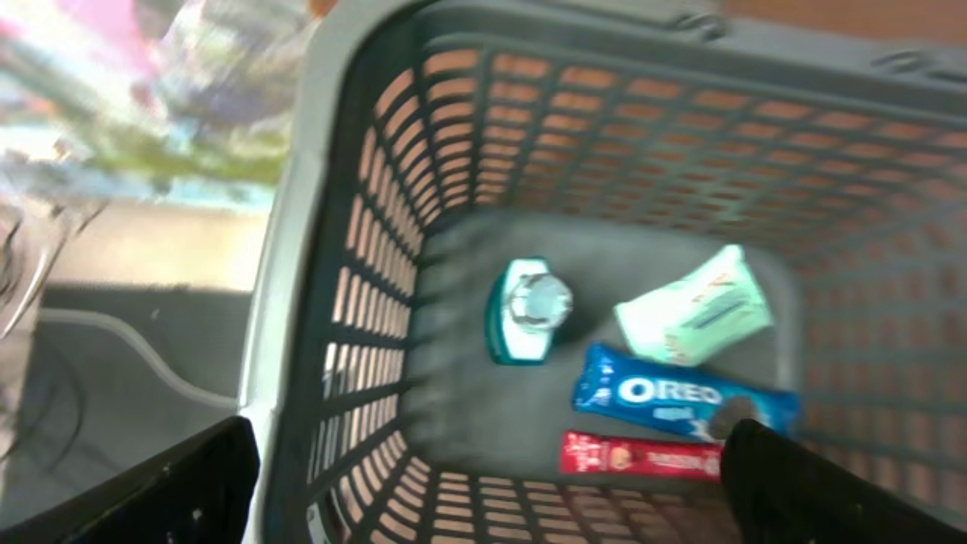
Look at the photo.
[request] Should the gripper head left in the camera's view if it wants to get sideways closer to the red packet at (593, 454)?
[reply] no
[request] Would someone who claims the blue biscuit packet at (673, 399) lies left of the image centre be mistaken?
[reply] yes
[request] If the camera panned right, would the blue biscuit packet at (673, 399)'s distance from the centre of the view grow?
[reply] no
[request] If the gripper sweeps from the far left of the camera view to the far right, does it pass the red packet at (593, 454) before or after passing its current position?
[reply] after
